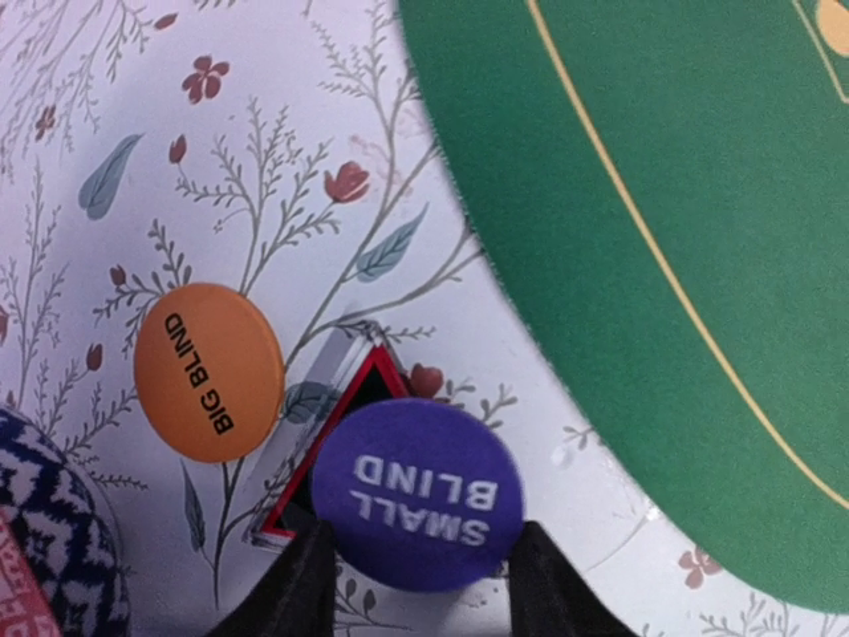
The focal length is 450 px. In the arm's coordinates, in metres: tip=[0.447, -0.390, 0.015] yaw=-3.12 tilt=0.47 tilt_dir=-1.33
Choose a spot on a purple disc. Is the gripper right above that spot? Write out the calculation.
Purple disc: pixel (417, 487)
Spot straight below the gripper: (422, 541)
Offset right in the image ≈ -0.001 m
Offset up in the image ≈ 0.017 m
Image right, in the arm's axes = (cos(yaw), sin(yaw)) = (cos(-3.12), sin(-3.12)) = (-1.000, -0.022)
Image up, in the arm's axes = (-sin(yaw), cos(yaw)) = (0.022, -1.000)
Move = offset right · image right + offset up · image up = -0.001 · (-1.000, -0.022) + 0.017 · (0.022, -1.000) = (0.001, -0.017) m
Target = tip + move = (0.447, -0.390) + (0.001, -0.017) = (0.448, -0.407) m
Length of the move = √(0.001² + (-0.017)²) = 0.017 m
Lined up (within 0.02 m)? 0.017 < 0.02, so yes
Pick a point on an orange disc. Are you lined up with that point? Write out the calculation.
Orange disc: pixel (207, 365)
Spot straight below the gripper: (422, 541)
Offset right in the image ≈ -0.057 m
Offset up in the image ≈ 0.039 m
Image right, in the arm's axes = (cos(yaw), sin(yaw)) = (cos(-3.12), sin(-3.12)) = (-1.000, -0.022)
Image up, in the arm's axes = (-sin(yaw), cos(yaw)) = (0.022, -1.000)
Move = offset right · image right + offset up · image up = -0.057 · (-1.000, -0.022) + 0.039 · (0.022, -1.000) = (0.058, -0.038) m
Target = tip + move = (0.447, -0.390) + (0.058, -0.038) = (0.505, -0.428) m
Length of the move = √(0.058² + (-0.038)²) = 0.069 m
Lined up (within 0.02 m)? 0.069 ≥ 0.02, so no
